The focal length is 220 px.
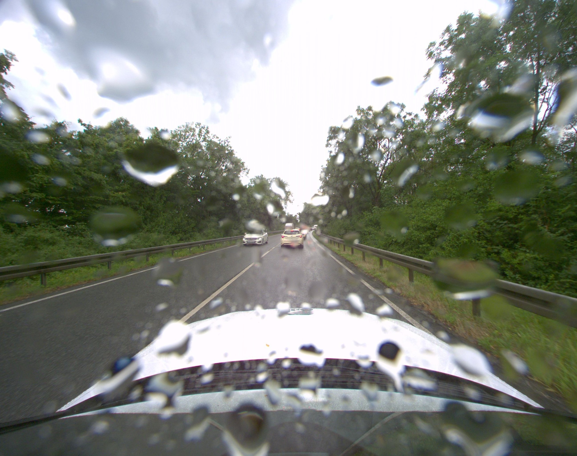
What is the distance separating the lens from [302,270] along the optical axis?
7692 mm

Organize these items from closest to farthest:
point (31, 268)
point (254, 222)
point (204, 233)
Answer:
1. point (31, 268)
2. point (204, 233)
3. point (254, 222)

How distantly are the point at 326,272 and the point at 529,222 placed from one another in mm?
5479

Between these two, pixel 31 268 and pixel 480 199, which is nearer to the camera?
pixel 31 268

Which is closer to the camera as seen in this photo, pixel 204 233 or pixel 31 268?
pixel 31 268

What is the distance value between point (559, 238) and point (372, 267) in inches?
178

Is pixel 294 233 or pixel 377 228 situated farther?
pixel 294 233

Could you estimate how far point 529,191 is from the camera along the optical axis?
18.6 feet

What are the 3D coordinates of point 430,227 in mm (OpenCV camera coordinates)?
(5065, 16, 7917)

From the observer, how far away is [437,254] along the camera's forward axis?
642 centimetres

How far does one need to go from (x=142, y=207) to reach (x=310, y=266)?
12562 mm

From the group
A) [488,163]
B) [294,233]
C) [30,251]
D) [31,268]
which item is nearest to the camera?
[31,268]

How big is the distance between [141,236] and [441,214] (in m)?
15.6

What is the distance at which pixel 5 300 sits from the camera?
15.9 ft

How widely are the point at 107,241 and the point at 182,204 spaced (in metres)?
10.1

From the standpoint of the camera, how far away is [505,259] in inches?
237

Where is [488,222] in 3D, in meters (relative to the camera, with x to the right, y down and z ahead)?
(6.28, -0.14, 6.94)

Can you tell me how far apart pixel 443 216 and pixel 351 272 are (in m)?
3.53

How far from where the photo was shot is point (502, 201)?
698 centimetres

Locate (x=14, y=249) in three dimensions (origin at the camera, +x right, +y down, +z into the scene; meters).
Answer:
(-8.61, 0.71, 6.69)

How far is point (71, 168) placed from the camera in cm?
1080

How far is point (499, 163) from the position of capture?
960cm

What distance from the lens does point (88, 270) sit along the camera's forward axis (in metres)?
7.96
